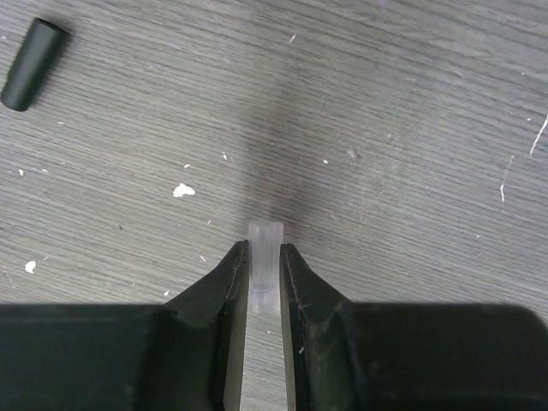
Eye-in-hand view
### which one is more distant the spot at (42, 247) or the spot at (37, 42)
the spot at (42, 247)

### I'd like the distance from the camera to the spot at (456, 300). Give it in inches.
around 6.6 inches

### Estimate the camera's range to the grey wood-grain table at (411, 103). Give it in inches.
around 5.3 inches

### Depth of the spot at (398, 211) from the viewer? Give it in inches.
around 6.0 inches

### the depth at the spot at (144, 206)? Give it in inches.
around 6.5 inches

